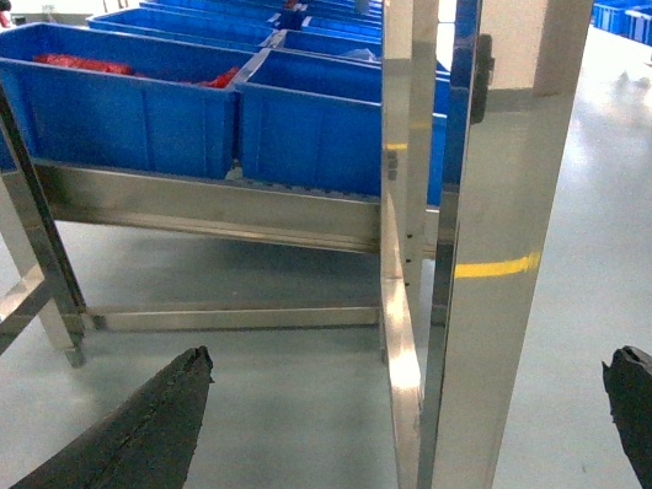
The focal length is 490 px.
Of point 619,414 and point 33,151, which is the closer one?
point 619,414

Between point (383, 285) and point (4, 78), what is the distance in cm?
68.9

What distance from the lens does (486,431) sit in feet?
0.821

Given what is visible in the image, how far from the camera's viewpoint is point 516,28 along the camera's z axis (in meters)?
0.149

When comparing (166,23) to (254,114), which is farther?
(166,23)

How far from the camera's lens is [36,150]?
0.889m

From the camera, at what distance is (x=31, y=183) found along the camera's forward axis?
2.663 ft

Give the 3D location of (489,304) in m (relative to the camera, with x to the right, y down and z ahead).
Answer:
(0.069, 0.025, 0.202)

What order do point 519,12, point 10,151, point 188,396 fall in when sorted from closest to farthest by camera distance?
point 188,396
point 519,12
point 10,151

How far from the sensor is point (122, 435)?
0.243ft

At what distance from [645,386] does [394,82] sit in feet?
2.085

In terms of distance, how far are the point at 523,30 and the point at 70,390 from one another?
3.127 ft

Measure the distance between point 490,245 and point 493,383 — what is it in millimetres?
79

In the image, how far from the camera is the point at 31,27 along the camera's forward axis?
105.7 cm

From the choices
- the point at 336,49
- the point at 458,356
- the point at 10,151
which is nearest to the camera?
the point at 458,356

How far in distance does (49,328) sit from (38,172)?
26.9cm

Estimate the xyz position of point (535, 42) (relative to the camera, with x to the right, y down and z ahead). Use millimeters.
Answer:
(67, -64, 151)

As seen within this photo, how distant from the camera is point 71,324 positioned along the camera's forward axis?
90.2 cm

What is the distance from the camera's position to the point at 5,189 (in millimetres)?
758

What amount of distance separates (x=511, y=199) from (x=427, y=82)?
1.751ft

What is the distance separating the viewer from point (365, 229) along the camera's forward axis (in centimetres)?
90.1

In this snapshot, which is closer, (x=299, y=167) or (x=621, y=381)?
(x=621, y=381)

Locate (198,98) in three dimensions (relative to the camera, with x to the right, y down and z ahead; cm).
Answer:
(-21.1, -24.3, 83.3)
